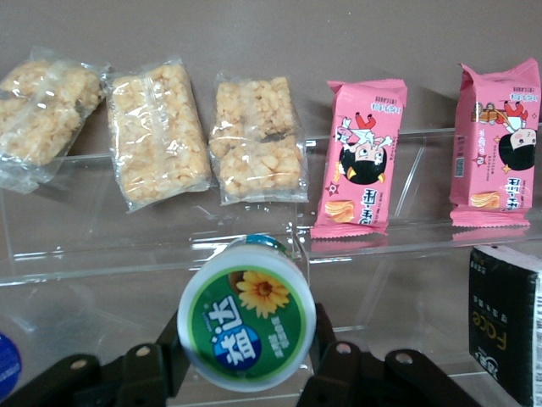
> Determine whether the point at (92, 67) is positioned farther from the camera than the point at (276, 155). Reply YES or NO.
YES
> What is the true 3D distance from the point at (506, 116) to the point at (317, 101)? Measure in cm.
Around 14.3 cm.
> Depth check: which is nearer the camera, the point at (506, 116) or the point at (455, 313)?
Going with the point at (506, 116).
> From where this photo was taken, how far away is the point at (75, 177)? Measure in cm.
Estimated at 28.2 cm.
> How far away does the point at (438, 298) sit from the point where this was shot? Measure in cm.
Estimated at 30.4 cm.
> How far does the point at (317, 101) lie from the point of view of this shot? Measure in cm.
29.0 cm, roughly.
> Q: distance between the point at (438, 298) and the point at (75, 177)? Measure in cm.
34.6 cm or so.
> Please compute the straight-line distance between the point at (92, 67) and the point at (455, 313). Measure in cm.
Best guess: 39.6 cm.
